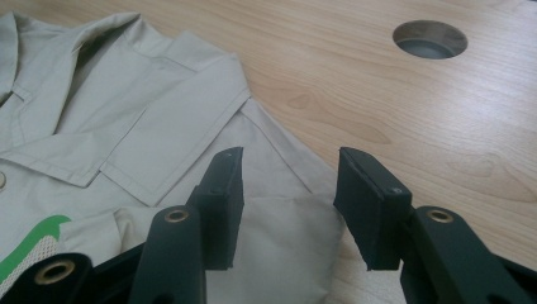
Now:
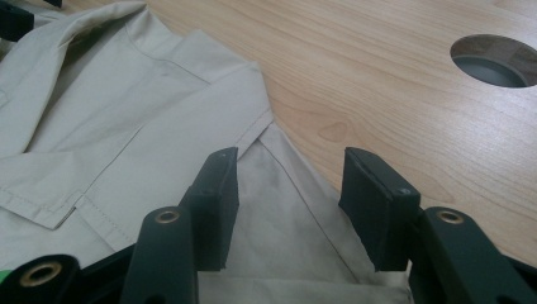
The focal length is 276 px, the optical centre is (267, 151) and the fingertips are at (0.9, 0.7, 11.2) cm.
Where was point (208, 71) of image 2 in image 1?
[196, 63]
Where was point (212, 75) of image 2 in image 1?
[199, 65]
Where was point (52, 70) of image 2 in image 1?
[68, 71]
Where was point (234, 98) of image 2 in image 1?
[219, 80]
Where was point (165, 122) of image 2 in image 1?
[164, 103]
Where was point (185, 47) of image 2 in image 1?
[176, 46]
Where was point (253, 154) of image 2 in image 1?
[235, 121]
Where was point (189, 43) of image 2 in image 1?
[179, 43]
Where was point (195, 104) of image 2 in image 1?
[188, 88]
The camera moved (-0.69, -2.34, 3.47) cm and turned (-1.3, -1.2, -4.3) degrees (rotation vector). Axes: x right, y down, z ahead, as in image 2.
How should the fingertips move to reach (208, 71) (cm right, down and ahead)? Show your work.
Match in image 1: (196, 63)
Lens distortion: small
Corrected for the turn = (196, 63) rotated by (1.3, 1.2, 4.3) degrees = (209, 52)
Disparity in y = 52 - 71 = -19 px
Pixels from centre = 52 - 151 = -99 px
Depth = (focal length · move down - pixels from centre · move ahead) / disparity = (276 · (-2.34) - (-99) · 3.47) / (-19) = (-645.84 - (-343.53)) / (-19) = -302.31 / (-19) = 15.9 cm
Right of the camera = (x - centre x) · depth / focal length = (208 - 267) · 15.9 / 276 = -3.4 cm
Down from the camera = (y - centre y) · depth / focal length = (71 - 151) · 15.9 / 276 = -4.6 cm
Offset = (right, down, depth) - fingertips = (-3.4, -4.6, 15.9) - (0.9, 0.7, 11.2) = (-4.3, -5.3, 4.7) cm
Between the fingers? no
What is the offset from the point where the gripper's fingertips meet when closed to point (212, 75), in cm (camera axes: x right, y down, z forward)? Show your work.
Match in image 1: (199, 65)
Lens distortion: small
Corrected for the turn = (199, 65) rotated by (1.3, 1.2, 4.3) degrees = (211, 54)
Disparity in y = 54 - 75 = -21 px
Pixels from centre = 54 - 151 = -97 px
Depth = (focal length · move down - pixels from centre · move ahead) / disparity = (276 · (-2.34) - (-97) · 3.47) / (-21) = (-645.84 - (-336.59)) / (-21) = -309.25 / (-21) = 14.7 cm
Right of the camera = (x - centre x) · depth / focal length = (212 - 267) · 14.7 / 276 = -2.9 cm
Down from the camera = (y - centre y) · depth / focal length = (75 - 151) · 14.7 / 276 = -4.0 cm
Offset = (right, down, depth) - fingertips = (-2.9, -4.0, 14.7) - (0.9, 0.7, 11.2) = (-3.8, -4.7, 3.5) cm
Between the fingers? no
